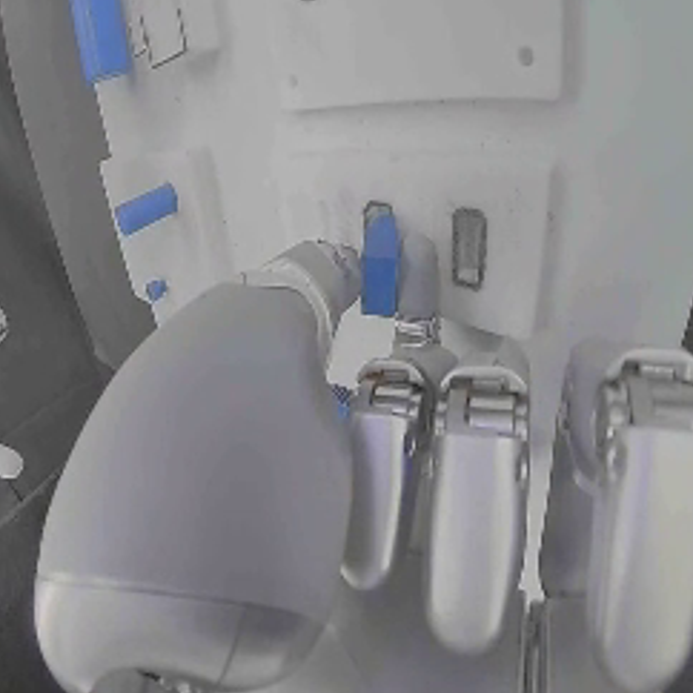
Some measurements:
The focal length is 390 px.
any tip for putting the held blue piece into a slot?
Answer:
line it up, then push gently
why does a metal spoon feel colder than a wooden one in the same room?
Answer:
metal conducts heat away from your hand faster than wood does.
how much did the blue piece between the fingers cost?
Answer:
i can't tell its price from a photo.
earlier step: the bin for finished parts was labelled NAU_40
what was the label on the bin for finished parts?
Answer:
NAU_40
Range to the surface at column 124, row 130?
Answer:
Roughly 227 millimetres
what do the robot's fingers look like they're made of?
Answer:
they look like smooth silvery metal or metallic-coloured plastic.
